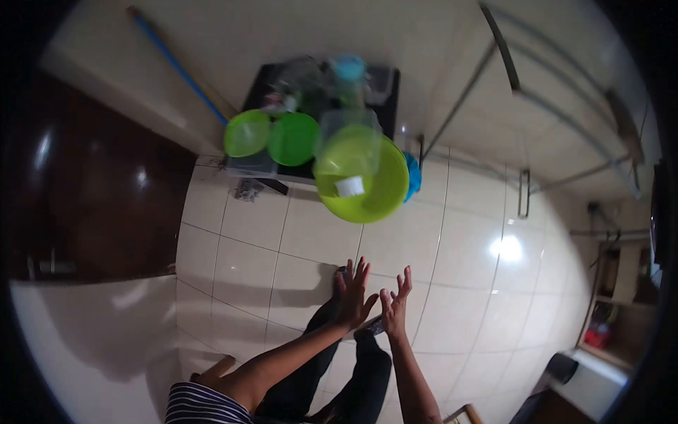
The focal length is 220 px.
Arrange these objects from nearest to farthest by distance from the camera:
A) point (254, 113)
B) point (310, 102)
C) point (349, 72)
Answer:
point (349, 72), point (310, 102), point (254, 113)

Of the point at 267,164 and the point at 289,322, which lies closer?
the point at 267,164

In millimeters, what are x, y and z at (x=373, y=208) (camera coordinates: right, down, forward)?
(87, -9, 552)

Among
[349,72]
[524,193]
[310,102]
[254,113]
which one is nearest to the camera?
[349,72]

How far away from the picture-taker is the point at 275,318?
107.1 centimetres

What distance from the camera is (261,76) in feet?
2.03

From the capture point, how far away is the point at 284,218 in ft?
3.70

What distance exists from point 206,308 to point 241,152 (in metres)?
1.11

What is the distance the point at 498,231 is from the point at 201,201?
180.7 centimetres

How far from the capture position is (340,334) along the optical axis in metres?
0.41

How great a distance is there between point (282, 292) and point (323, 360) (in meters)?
0.64

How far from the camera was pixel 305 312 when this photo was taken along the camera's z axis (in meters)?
1.06

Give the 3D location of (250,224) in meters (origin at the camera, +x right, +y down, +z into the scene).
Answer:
(-0.486, 0.071, 1.136)

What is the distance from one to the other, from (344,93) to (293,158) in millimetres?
213

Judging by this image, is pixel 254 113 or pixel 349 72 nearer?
pixel 349 72

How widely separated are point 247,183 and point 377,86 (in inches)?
32.33

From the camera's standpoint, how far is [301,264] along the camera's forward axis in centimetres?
108.8

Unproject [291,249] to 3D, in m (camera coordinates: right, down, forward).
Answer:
(-0.245, 0.195, 1.103)

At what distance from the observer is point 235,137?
0.58m

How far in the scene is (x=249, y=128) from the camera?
1.897 ft

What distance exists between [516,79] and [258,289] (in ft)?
4.33

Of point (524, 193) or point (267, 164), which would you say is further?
point (524, 193)

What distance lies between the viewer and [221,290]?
112.2cm
